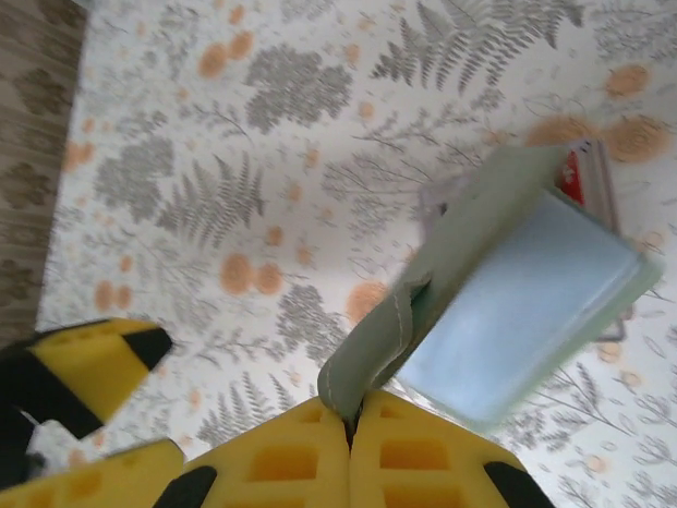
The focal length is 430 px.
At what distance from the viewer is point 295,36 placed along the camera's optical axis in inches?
15.94

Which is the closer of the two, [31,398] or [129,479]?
[129,479]

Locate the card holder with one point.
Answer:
(526, 306)

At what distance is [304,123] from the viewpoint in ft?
1.273

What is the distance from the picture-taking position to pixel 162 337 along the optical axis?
233 mm

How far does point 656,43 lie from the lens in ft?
0.839

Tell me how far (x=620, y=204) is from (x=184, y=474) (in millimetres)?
283

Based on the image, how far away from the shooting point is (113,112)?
550mm

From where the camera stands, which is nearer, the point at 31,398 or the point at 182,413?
the point at 31,398

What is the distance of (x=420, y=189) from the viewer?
32.4 cm

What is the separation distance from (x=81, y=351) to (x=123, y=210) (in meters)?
0.339

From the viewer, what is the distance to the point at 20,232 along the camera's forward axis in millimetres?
618

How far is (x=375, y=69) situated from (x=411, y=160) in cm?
9.0

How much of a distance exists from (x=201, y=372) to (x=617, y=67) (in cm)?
42.2

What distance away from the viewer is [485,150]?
0.302 metres

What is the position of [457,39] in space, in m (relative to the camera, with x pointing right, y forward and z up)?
(0.091, 0.322, 0.164)

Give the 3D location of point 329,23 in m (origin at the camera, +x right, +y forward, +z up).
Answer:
(-0.008, 0.386, 0.211)

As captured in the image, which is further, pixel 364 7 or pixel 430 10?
pixel 364 7
